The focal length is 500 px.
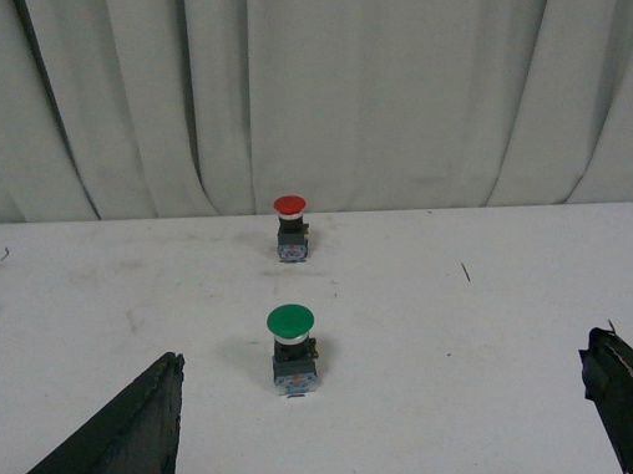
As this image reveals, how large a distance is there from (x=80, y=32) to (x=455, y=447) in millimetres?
583

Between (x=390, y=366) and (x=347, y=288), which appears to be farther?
(x=347, y=288)

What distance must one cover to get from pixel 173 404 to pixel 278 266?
1.682 ft

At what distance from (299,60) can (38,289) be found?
411 mm

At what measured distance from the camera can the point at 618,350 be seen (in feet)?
0.295

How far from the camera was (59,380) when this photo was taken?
0.457 metres

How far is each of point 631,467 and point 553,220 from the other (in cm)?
65.7

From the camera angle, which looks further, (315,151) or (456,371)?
(315,151)

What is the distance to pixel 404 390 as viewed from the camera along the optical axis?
430 mm

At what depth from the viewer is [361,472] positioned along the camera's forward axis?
1.192 feet

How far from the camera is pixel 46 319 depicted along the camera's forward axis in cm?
53.8

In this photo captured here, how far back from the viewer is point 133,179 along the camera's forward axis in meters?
0.685

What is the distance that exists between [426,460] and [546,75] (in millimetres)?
465

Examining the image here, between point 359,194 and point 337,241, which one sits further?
point 359,194

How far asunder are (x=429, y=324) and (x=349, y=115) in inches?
11.14

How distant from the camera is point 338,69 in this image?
23.43 inches

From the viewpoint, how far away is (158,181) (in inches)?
26.88

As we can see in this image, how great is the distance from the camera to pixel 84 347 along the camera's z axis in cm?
49.5

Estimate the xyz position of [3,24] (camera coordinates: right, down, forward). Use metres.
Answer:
(-0.355, -0.241, 0.566)

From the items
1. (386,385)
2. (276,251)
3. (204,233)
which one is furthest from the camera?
(204,233)

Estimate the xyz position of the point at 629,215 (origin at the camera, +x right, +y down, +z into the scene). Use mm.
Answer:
(441, -30, 686)

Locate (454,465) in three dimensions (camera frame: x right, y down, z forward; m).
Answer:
(0.103, 0.172, 0.365)

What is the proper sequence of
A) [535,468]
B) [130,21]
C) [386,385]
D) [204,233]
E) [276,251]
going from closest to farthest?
[535,468], [386,385], [130,21], [276,251], [204,233]
